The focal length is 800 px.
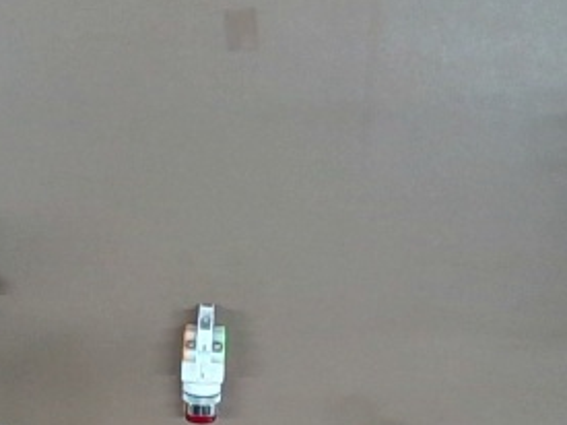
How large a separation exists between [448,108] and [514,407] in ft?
0.761

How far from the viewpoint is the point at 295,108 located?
579 millimetres

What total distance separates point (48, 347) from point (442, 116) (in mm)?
336

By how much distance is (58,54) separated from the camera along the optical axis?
558mm

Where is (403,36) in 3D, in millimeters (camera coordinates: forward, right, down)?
(580, 85, -127)

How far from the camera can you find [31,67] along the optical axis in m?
0.558

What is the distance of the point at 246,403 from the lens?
0.603 metres

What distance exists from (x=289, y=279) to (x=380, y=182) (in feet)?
0.319

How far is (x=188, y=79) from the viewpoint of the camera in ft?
1.867

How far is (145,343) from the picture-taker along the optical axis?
59.1 centimetres

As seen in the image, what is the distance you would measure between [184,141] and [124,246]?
0.089 metres

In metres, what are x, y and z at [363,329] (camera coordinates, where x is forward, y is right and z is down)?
(0.604, 0.059, 0.087)

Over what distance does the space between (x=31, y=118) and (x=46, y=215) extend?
71mm

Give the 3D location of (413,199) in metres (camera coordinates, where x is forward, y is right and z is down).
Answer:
(0.595, 0.094, -0.010)

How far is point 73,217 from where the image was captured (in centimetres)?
57.4

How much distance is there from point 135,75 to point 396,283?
24.5cm

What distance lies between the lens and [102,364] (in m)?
0.590

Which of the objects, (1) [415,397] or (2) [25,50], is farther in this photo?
(1) [415,397]

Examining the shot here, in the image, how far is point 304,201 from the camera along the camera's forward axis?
23.15 inches

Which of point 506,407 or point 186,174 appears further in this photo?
point 506,407
